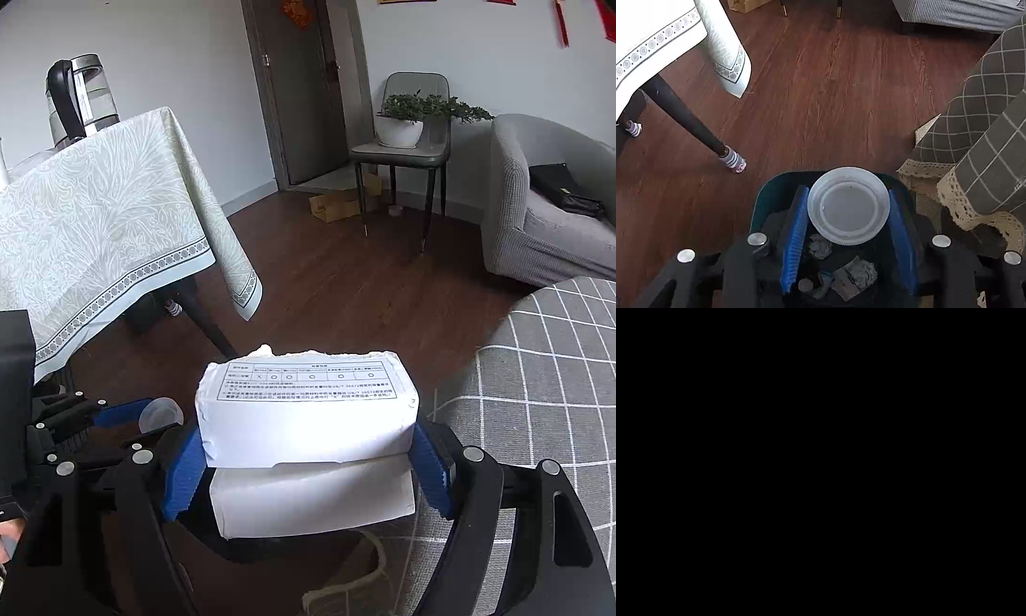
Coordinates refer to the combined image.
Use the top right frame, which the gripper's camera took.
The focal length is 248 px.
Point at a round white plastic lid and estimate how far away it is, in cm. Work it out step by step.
Position in the image: (849, 210)
Opposite edges: (824, 173), (874, 237)
Size in the image = √((874 − 824)² + (237 − 173)²) = 81 px
Physical size ≈ 4.1 cm
Distance from the camera = focal length × physical size / size in the image = 248 × 4.1 / 81 = 12.6 cm
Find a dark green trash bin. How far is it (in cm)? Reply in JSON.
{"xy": [769, 206], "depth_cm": 34.6}
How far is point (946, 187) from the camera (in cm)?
27.7
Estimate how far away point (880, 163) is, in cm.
68.0
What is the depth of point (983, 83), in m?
0.334
